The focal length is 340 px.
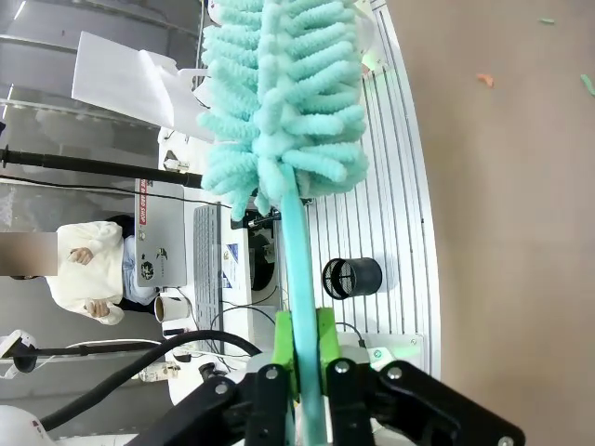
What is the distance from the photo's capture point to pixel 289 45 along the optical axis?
0.398 feet

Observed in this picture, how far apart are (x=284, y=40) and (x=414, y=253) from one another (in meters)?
0.449

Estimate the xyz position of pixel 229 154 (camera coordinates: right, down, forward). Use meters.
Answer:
(-0.024, -0.030, 0.127)

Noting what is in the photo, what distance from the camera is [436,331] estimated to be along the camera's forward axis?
1.536 ft

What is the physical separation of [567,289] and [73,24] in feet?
10.595

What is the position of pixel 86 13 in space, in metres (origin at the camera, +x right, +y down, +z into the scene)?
(-1.710, -1.840, 2.027)

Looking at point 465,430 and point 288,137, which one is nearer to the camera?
point 465,430

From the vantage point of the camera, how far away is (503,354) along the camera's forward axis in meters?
0.357

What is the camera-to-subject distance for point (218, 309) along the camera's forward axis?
0.842 m

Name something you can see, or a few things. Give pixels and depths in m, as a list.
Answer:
- teal duster (304,357): 0.117 m

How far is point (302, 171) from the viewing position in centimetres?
12.4

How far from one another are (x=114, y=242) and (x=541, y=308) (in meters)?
1.708

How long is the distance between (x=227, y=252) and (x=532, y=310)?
0.687 m

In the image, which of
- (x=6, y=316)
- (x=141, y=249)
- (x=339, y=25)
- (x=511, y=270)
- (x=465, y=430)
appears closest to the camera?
(x=465, y=430)

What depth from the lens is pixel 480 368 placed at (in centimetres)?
38.0

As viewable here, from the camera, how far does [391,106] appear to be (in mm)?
566

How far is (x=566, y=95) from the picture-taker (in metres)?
0.303

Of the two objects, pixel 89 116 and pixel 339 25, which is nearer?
pixel 339 25
